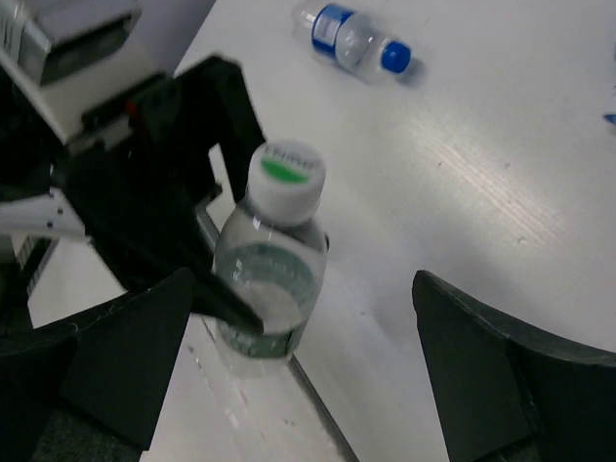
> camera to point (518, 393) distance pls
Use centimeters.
roughly 7.0 centimetres
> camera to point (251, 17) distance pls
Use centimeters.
roughly 58.6 centimetres
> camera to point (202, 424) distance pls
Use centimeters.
roughly 55.6 centimetres
